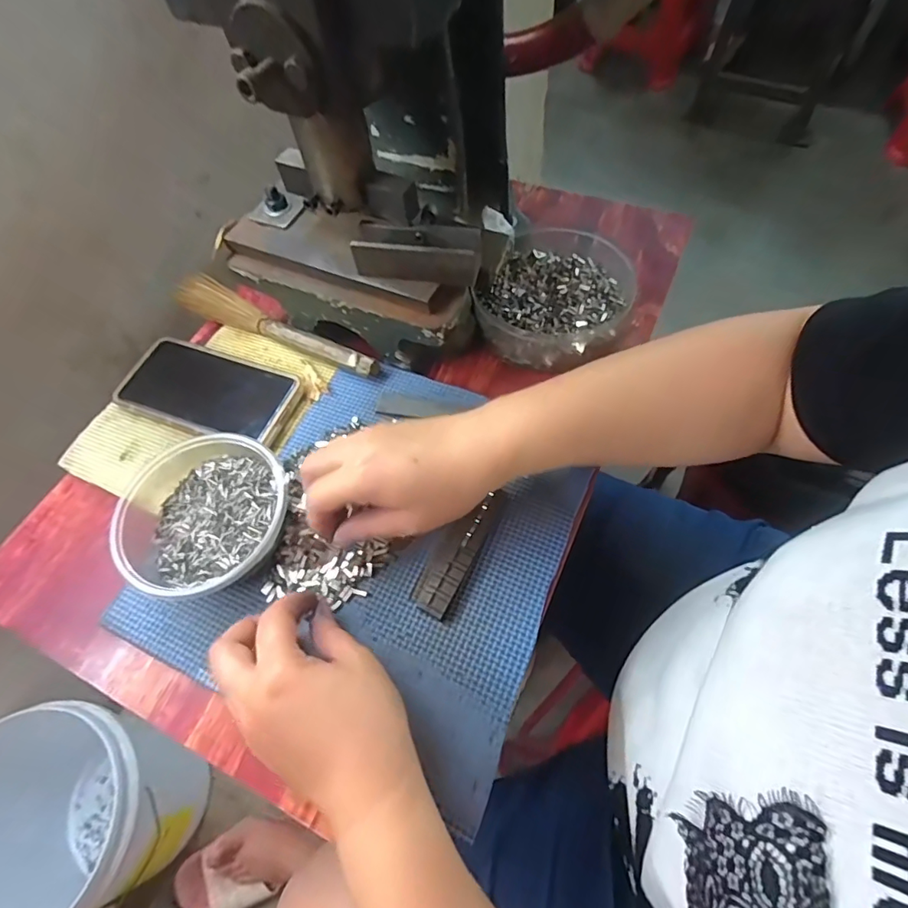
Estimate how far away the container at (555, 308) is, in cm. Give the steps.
Opposite edges: (472, 299), (636, 299)
True size across the view ≈ 14.1 cm
Size in the image = 636 - 472 = 164 px
Focal length ≈ 500 px
Depth = focal length * true size / size in the image = 500 * 14.1 / 164 = 43.0 cm
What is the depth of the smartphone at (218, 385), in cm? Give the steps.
Opposite edges: (132, 368), (288, 420)
True size across the view ≈ 13.9 cm
Size in the image = sqrt((288 - 132)^2 + (420 - 368)^2) = 164 px
Depth = focal length * true size / size in the image = 500 * 13.9 / 164 = 42.4 cm
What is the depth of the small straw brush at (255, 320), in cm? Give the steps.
Opposite edges: (181, 284), (367, 377)
True size across the view ≈ 18.7 cm
Size in the image = sqrt((367 - 181)^2 + (377 - 284)^2) = 208 px
Depth = focal length * true size / size in the image = 500 * 18.7 / 208 = 45.0 cm
